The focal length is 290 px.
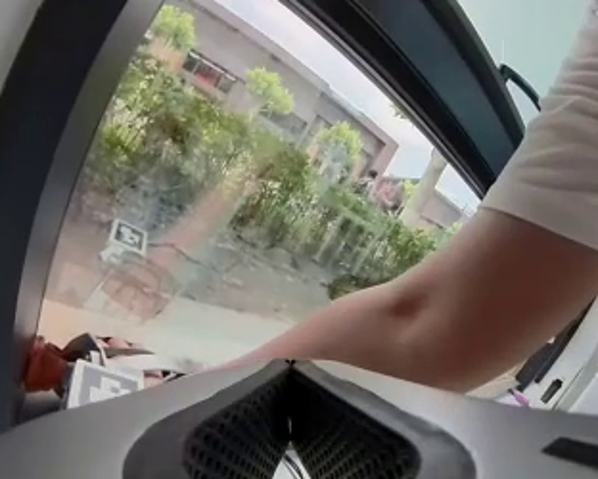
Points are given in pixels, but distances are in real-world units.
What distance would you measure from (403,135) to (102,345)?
49.3cm

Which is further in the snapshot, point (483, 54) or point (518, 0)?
point (518, 0)

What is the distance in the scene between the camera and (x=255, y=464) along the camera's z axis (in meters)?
0.087

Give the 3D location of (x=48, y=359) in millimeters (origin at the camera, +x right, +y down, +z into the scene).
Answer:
(-284, 145, 258)

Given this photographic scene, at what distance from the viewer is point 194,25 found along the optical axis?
0.814 ft

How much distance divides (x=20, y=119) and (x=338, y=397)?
0.200 m

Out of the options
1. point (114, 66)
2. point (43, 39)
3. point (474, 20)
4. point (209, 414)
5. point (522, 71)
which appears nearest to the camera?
point (209, 414)

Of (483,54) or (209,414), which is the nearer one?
(209,414)

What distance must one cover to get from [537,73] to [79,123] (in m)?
0.776

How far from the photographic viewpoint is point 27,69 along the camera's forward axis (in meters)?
0.101

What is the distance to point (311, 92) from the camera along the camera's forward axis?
0.341m

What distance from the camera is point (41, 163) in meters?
0.130

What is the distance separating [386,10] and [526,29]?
440mm

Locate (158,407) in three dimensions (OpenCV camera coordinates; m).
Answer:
(-0.040, 0.049, 0.073)

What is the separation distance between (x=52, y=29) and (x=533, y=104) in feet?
2.128

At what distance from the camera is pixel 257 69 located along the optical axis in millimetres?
305

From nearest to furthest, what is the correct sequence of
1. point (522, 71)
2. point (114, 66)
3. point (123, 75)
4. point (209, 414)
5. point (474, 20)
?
1. point (209, 414)
2. point (114, 66)
3. point (123, 75)
4. point (474, 20)
5. point (522, 71)

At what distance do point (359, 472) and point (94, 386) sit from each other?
22.7 centimetres

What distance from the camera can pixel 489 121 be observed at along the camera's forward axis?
0.358m

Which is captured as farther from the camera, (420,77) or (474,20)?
(474,20)

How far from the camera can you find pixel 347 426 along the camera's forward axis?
0.080m

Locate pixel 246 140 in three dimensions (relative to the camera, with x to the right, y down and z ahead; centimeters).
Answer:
(-6.9, -13.0, 36.3)

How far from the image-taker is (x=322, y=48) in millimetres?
306
